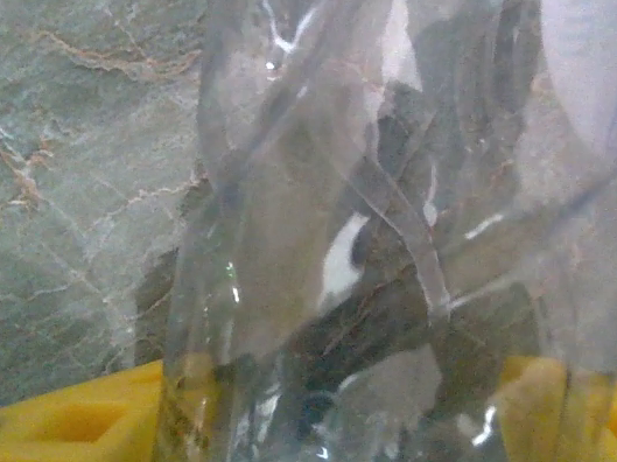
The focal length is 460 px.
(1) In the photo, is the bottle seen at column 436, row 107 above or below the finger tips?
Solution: In the photo, the bottle seen at column 436, row 107 is above the finger tips.
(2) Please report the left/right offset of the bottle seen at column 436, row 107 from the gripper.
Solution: The lateral offset of the bottle from the gripper fingertips is 15 mm to the right.
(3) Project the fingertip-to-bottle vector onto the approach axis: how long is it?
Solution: Projected onto the approach axis, the distance from the fingertips to the bottle comes to 19 mm.
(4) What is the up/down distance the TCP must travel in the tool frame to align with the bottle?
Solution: In the wrist camera image, the vertical offset of the bottle from the gripper's pointing line is 50 mm up.
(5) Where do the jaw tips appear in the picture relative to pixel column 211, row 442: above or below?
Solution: In the picture, the jaw tips are above pixel column 211, row 442.
